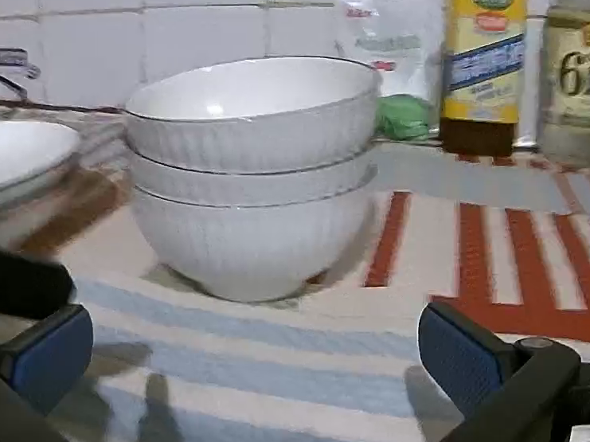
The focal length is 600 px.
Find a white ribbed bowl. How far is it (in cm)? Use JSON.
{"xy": [264, 95], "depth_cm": 32.6}
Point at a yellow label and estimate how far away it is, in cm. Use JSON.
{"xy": [486, 9], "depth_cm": 48.7}
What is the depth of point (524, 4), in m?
0.482
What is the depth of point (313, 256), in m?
0.254
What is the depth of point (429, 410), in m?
0.195
